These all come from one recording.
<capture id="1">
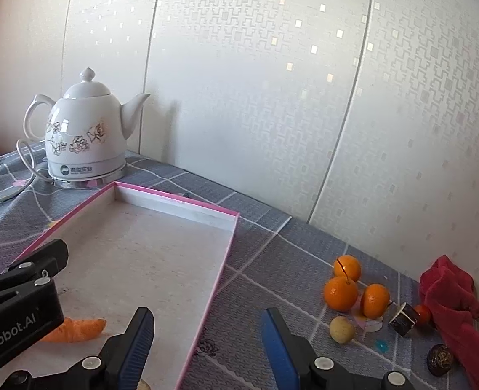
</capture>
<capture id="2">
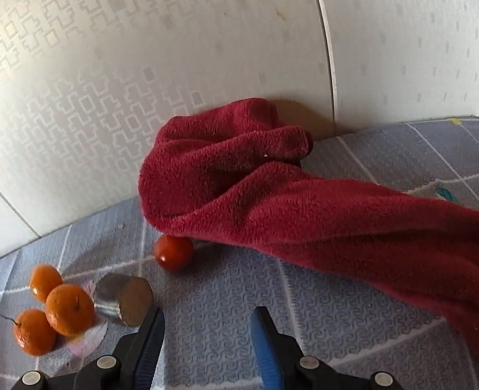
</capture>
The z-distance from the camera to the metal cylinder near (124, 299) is 136 millimeters.
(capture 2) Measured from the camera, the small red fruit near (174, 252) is 170 millimeters away.
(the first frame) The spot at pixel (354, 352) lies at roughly 210 millimeters from the camera.
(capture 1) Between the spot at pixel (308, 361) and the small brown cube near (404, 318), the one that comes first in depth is the spot at pixel (308, 361).
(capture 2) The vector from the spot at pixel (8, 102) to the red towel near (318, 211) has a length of 284 millimeters.
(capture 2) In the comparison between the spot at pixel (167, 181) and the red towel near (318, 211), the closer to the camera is the red towel near (318, 211).
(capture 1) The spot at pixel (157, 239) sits 297 millimeters from the camera.
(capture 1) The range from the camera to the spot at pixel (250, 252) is 320 millimeters.
